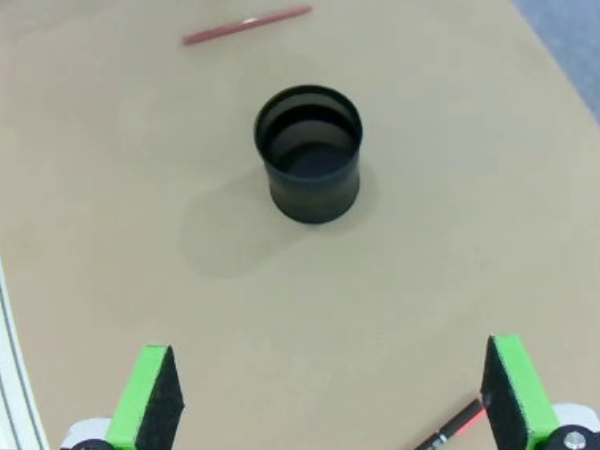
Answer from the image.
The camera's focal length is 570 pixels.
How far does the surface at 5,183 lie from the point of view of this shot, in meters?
0.547 m.

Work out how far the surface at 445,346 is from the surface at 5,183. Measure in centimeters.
45.9 cm.

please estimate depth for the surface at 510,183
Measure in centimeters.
50.8 cm.

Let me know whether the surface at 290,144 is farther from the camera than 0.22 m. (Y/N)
Y.

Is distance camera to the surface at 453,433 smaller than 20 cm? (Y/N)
N.

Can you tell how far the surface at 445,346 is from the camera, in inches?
18.3 in.

